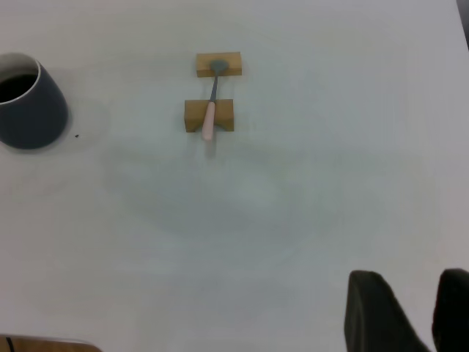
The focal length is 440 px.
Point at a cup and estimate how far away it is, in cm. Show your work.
Pixel: (33, 105)
Edges: (34, 59), (34, 148)
Size in pixels = 148 - 59 = 89 px
Actual size ≈ 10.5 cm
Depth = focal length × actual size / size in pixels = 440 × 10.5 / 89 = 51.9 cm
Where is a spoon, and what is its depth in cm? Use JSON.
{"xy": [218, 66], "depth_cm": 57.9}
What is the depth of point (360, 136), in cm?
55.0
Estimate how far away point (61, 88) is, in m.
0.586
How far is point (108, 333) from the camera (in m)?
0.445
